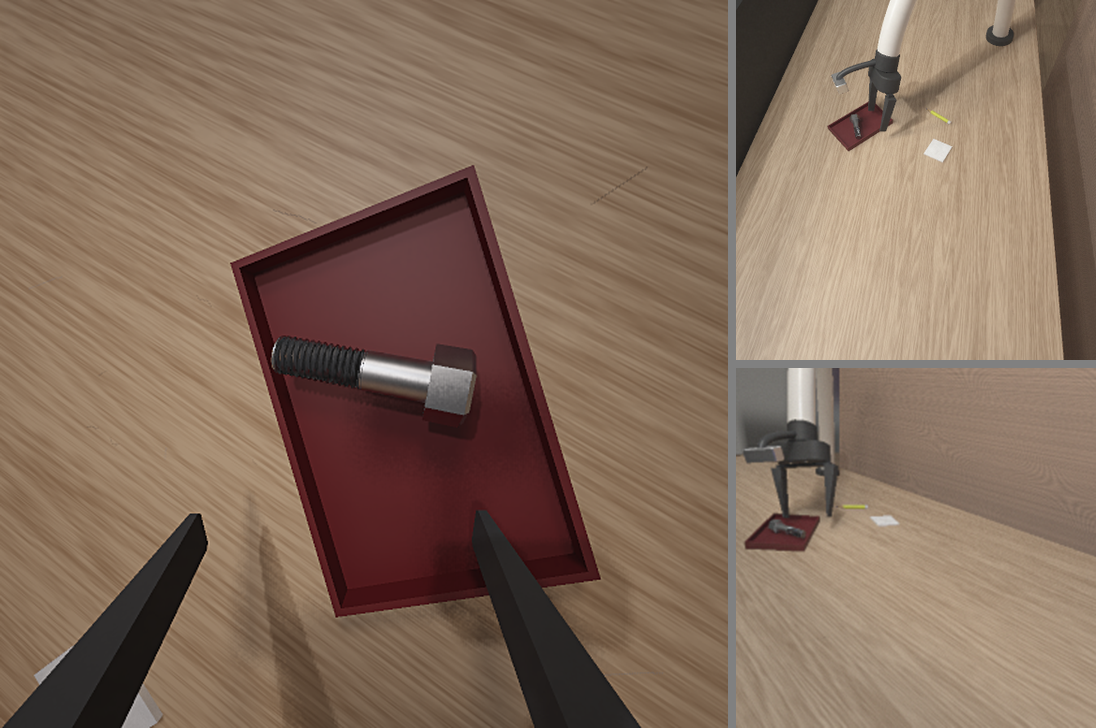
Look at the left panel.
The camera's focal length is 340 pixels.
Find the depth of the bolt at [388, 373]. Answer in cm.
approximately 12.0 centimetres

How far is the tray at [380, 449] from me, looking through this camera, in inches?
approximately 5.6 inches

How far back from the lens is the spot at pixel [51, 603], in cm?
approximately 18.7 centimetres

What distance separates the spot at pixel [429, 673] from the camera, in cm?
approximately 14.6 centimetres

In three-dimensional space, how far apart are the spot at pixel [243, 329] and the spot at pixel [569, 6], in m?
approximately 0.176 metres

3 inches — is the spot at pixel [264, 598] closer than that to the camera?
no

